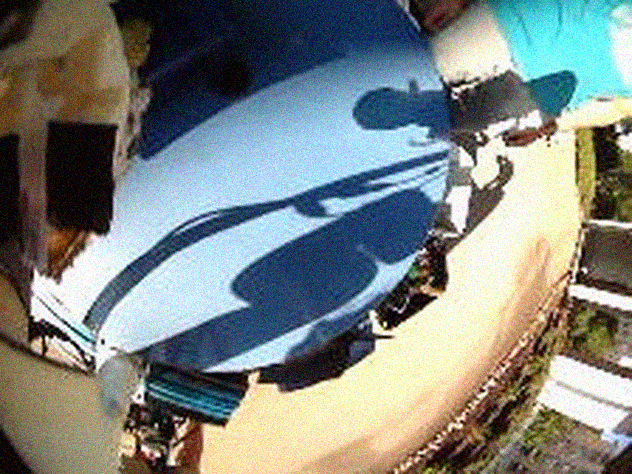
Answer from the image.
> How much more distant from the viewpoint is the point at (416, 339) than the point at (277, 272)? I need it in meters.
Roughly 1.344 metres
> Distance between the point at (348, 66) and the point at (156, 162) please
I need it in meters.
Roughly 0.390 metres
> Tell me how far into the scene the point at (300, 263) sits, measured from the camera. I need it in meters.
Roughly 0.385 metres
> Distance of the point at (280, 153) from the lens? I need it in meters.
Roughly 0.337 metres
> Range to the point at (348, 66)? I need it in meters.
Roughly 0.340 metres
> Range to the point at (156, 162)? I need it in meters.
Roughly 0.273 metres
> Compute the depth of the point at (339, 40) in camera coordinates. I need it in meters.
Roughly 0.322 metres
